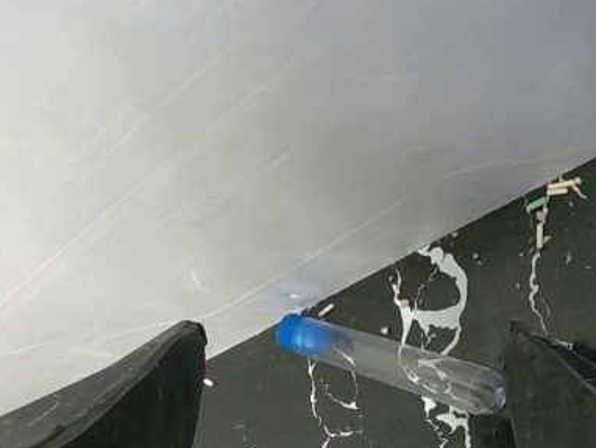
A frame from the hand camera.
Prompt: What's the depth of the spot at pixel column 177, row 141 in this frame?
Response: 5.2 inches

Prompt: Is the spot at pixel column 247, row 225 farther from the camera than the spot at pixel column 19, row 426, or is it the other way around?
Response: the spot at pixel column 247, row 225

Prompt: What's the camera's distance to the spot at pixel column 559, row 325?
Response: 5.8 inches

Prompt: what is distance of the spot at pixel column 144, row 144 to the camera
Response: 5.2 inches

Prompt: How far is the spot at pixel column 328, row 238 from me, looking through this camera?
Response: 6.9 inches

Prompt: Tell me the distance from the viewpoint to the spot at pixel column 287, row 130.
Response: 5.2 inches

